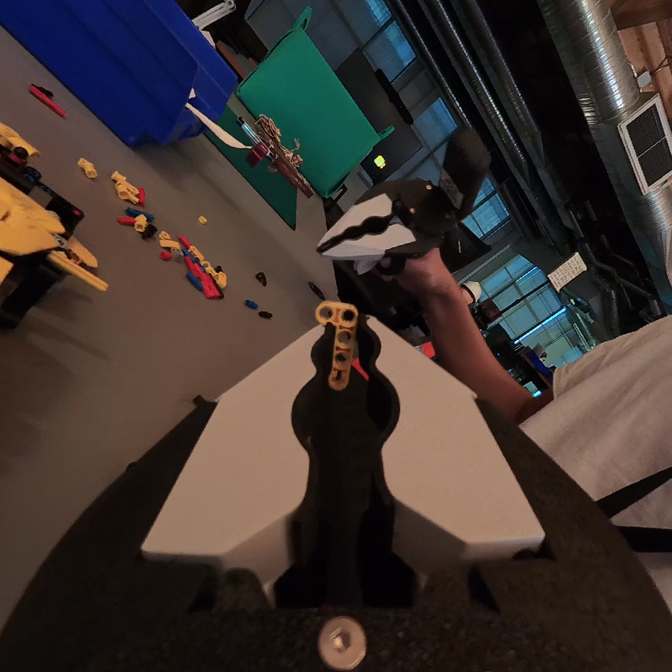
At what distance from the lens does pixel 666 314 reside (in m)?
4.717

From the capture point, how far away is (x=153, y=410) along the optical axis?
8.32 inches

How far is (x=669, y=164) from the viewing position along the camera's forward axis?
3.315m

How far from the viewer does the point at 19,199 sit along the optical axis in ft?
0.448

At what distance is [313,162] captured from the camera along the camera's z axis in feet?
4.367

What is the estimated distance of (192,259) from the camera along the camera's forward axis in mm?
346

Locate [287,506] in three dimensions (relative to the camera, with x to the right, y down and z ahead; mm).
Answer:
(-8, 30, 69)

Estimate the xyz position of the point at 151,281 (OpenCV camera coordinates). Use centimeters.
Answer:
(-12.6, -3.5, 28.7)

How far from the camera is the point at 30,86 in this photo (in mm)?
322

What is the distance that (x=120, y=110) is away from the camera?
0.384 m

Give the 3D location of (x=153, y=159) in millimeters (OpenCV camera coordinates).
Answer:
(-184, -175, 432)

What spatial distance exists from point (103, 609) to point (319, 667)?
0.032 metres

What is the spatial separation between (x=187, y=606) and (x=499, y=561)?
0.046 m

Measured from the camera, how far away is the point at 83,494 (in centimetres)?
15.6
